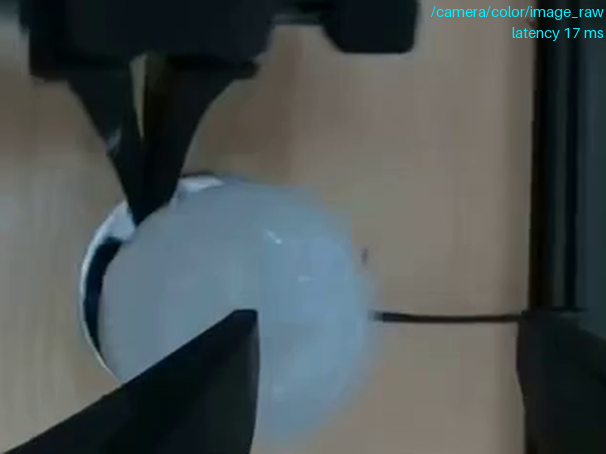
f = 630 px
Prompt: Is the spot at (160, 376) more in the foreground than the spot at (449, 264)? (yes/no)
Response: yes

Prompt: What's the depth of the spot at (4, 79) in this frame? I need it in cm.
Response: 24.5 centimetres

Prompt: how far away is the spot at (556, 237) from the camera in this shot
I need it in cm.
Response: 29.2 centimetres

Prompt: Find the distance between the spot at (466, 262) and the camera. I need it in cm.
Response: 29.2 centimetres

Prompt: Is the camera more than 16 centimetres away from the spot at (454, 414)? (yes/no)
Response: yes

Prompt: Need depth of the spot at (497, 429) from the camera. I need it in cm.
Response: 29.3 centimetres

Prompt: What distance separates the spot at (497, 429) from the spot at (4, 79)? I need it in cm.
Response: 26.3 centimetres

